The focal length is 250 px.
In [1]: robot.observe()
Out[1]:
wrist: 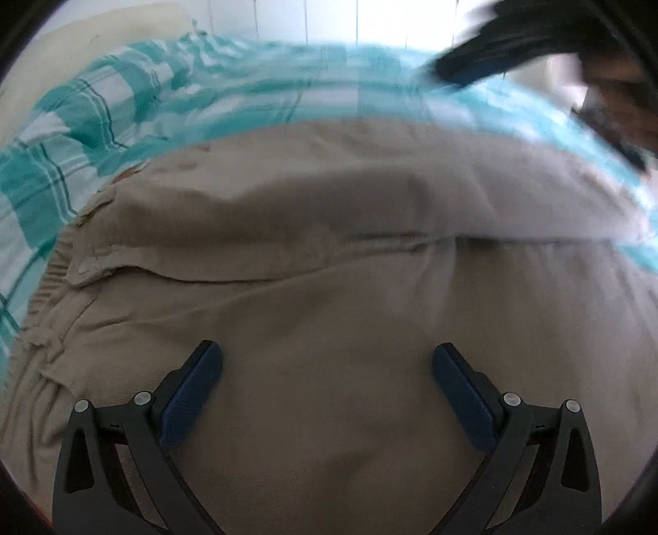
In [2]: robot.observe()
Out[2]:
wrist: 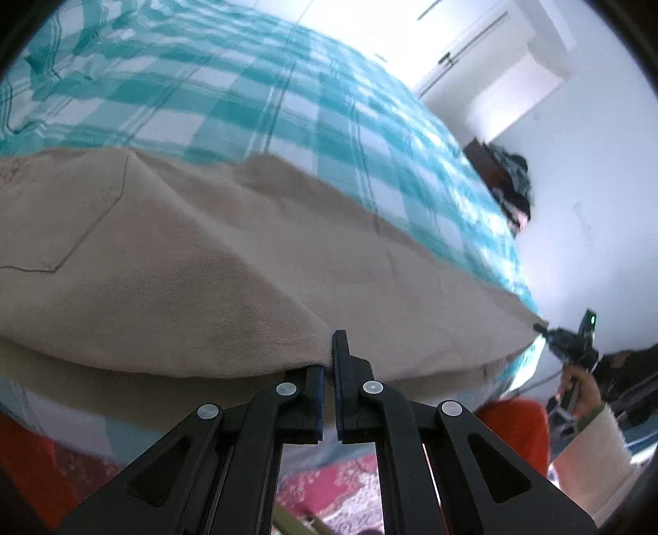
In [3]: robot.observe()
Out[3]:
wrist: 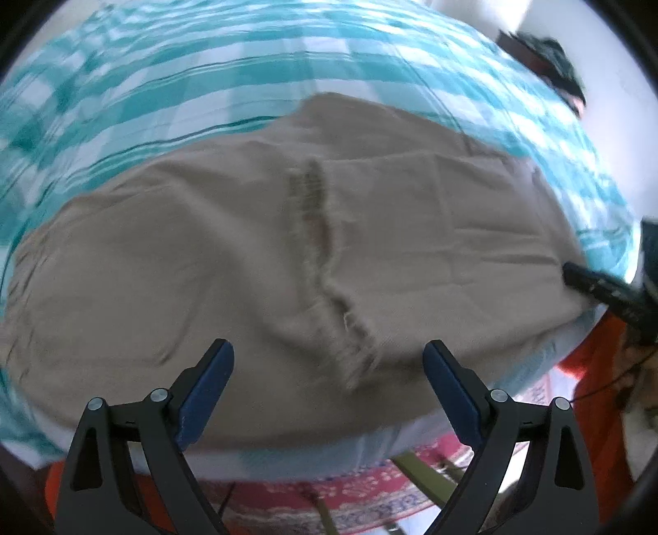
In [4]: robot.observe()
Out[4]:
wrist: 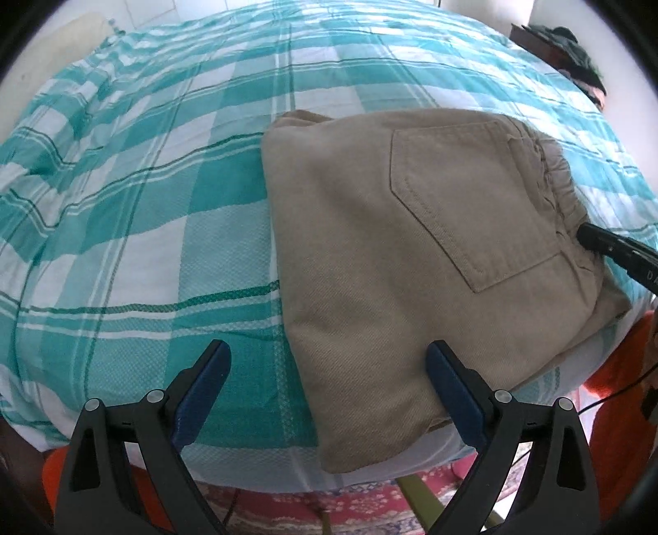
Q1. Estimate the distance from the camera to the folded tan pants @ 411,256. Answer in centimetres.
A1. 12.5

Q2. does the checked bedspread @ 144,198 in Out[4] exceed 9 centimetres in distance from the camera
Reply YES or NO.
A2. YES

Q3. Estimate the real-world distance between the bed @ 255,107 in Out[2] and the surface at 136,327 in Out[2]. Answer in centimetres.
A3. 36.0

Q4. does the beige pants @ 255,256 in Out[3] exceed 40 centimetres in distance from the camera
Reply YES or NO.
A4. NO

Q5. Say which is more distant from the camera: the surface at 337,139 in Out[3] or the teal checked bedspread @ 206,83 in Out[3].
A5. teal checked bedspread @ 206,83 in Out[3]

